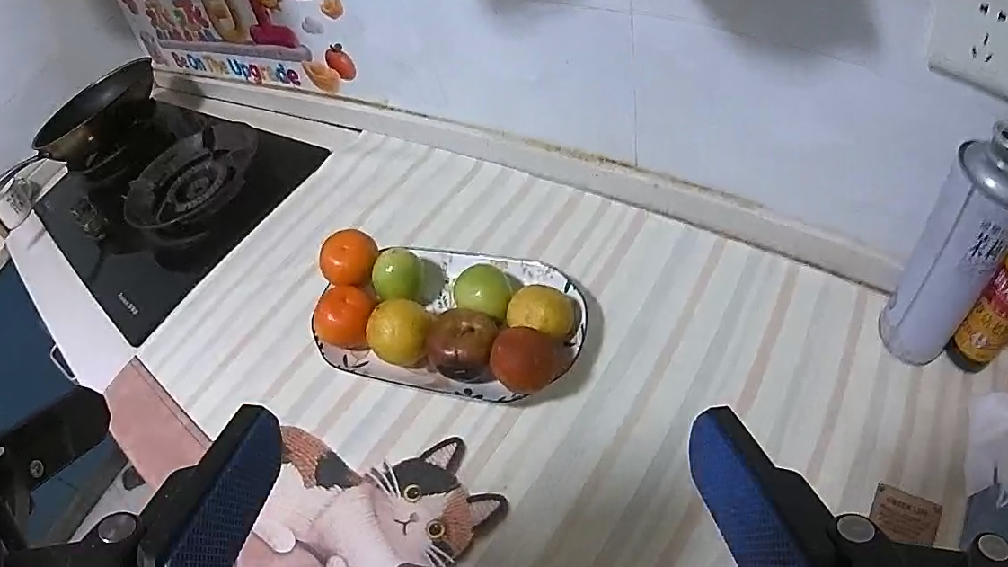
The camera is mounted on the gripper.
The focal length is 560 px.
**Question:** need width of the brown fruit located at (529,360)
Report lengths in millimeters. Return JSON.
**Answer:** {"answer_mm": 56}

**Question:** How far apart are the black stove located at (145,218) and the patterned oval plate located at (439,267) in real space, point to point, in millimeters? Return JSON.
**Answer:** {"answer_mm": 504}

